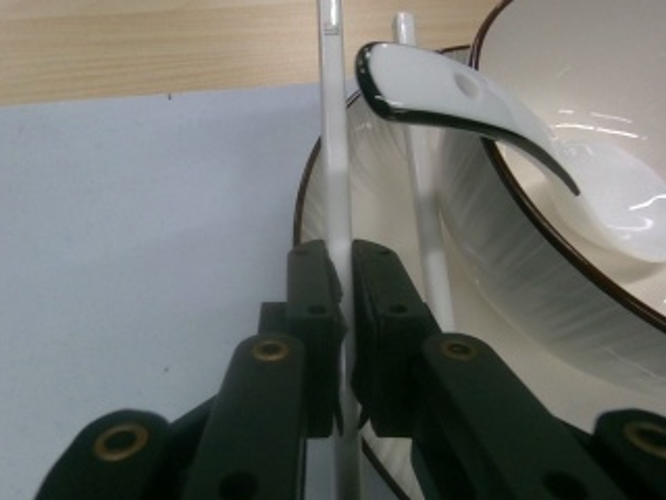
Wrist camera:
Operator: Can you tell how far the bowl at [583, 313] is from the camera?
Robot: That's 9.2 cm.
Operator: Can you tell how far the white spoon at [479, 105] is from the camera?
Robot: That's 8.6 cm.
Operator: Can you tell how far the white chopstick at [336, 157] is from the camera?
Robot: That's 10.7 cm.
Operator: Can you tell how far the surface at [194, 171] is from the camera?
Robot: That's 16.4 cm.
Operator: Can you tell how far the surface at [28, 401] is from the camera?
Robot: That's 12.0 cm.
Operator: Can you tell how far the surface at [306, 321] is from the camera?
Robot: That's 7.5 cm.
